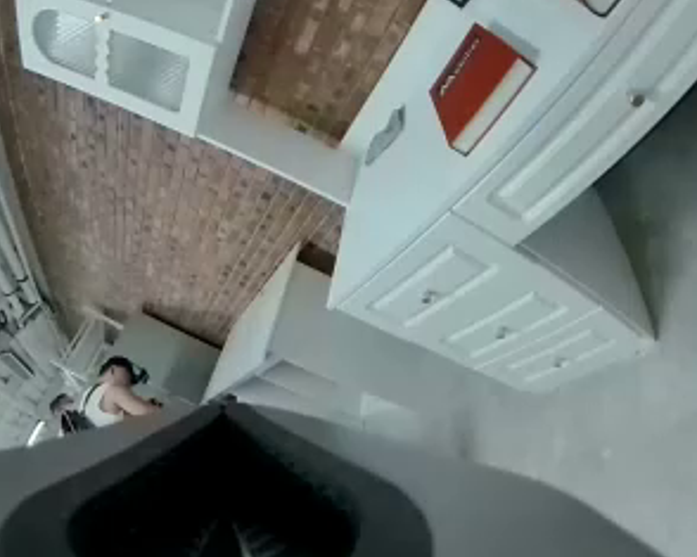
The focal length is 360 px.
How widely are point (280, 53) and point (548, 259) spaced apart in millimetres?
956

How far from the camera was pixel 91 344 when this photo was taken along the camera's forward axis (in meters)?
2.924

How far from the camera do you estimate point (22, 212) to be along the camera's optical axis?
1.874 meters

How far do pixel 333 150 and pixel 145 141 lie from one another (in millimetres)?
853

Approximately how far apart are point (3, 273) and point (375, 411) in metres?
2.781

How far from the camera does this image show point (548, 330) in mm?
854

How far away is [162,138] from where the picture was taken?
1.317 meters

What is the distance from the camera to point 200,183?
4.942ft

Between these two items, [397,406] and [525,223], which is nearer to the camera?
[525,223]

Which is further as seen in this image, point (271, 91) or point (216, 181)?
point (216, 181)

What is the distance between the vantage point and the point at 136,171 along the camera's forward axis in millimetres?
1481

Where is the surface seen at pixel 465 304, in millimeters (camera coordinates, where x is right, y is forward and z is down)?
(256, 817, 58)

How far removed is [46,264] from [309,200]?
2.612 m

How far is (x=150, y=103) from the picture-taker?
0.843 meters

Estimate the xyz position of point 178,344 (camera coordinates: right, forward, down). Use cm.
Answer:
(-132.8, 266.3, 56.7)

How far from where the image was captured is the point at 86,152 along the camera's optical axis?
1.406 meters

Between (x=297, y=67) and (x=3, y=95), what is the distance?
1.588m

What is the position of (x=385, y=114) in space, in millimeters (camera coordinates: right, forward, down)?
(134, 1091, -505)

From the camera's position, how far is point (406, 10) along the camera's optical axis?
904 mm

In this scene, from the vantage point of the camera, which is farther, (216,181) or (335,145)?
(216,181)

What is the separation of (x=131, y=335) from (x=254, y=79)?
89.92 inches

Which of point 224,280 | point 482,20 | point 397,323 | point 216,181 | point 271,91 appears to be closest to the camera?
point 482,20

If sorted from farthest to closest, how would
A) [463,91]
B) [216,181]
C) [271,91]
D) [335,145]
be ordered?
[216,181], [335,145], [271,91], [463,91]
